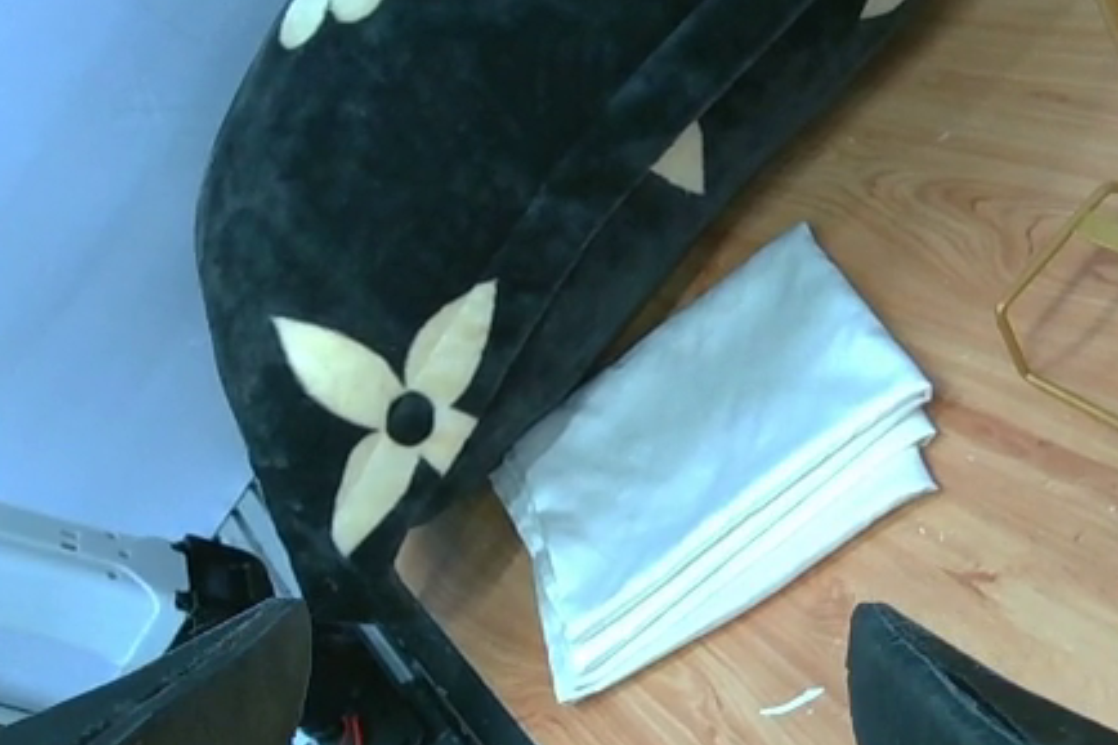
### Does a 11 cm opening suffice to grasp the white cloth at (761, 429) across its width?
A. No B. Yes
A.

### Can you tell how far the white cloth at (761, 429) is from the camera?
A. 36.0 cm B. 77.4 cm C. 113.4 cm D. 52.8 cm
D.

